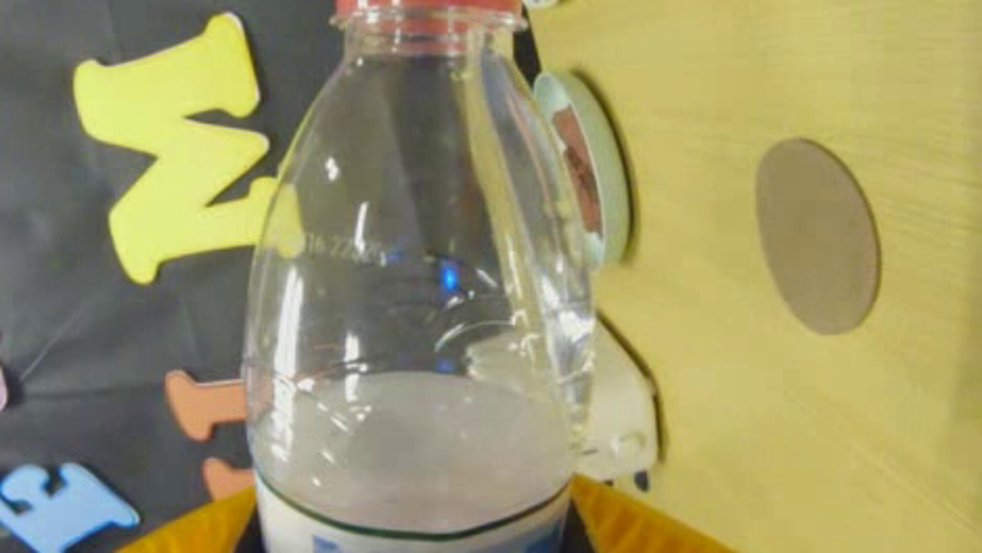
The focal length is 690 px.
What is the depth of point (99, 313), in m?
0.98
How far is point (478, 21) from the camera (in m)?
0.10
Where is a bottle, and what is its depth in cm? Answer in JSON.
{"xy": [423, 296], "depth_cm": 9.2}
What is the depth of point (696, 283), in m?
0.43
